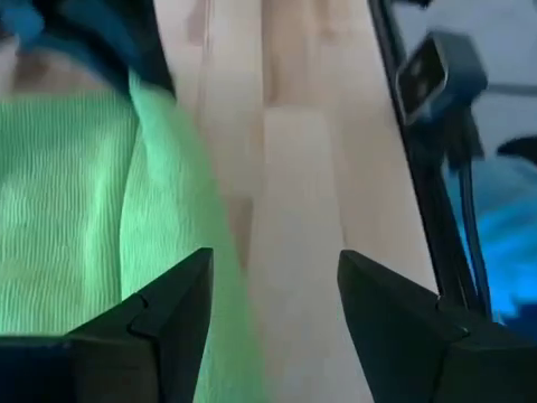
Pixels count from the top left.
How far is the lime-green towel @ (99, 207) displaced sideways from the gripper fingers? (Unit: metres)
Probably 0.092 metres to the left.
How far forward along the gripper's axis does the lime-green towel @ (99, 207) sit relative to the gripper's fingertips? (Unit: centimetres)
Something like 8.6 centimetres.
